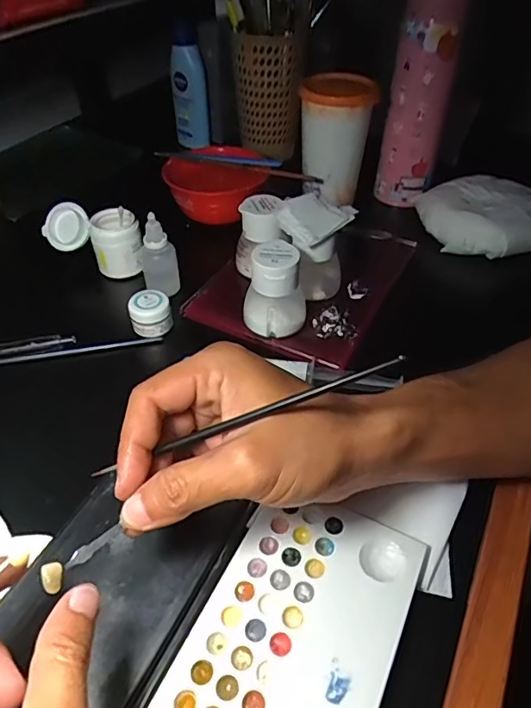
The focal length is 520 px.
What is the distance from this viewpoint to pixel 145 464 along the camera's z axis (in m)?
0.239

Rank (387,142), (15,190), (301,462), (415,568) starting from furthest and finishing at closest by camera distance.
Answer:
(15,190) → (387,142) → (415,568) → (301,462)

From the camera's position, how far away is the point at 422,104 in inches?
20.06

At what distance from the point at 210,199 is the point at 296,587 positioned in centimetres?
37.1

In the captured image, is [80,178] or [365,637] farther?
[80,178]

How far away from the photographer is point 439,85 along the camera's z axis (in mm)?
503

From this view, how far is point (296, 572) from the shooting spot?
0.276 meters

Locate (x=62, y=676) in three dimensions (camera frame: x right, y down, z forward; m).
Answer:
(-0.071, 0.113, 0.181)

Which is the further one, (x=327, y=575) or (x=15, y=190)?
(x=15, y=190)

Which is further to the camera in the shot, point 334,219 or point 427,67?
point 427,67

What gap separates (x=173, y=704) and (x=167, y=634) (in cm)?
3.1

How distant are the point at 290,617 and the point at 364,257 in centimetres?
35.5

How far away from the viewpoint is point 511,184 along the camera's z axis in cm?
53.4

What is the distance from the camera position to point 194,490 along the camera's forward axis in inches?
8.76

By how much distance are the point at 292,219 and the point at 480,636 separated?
30.3 cm

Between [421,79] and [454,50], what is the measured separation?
0.037 m

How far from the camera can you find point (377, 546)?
0.287 meters

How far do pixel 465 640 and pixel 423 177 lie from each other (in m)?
0.445

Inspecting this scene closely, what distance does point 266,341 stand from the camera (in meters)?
0.413

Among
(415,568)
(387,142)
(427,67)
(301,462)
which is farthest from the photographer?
(387,142)

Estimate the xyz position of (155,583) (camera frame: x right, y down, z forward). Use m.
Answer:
(-0.057, 0.120, 0.269)

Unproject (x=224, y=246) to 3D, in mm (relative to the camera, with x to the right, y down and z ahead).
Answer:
(-47, -123, 592)

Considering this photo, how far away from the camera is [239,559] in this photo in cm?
28.1
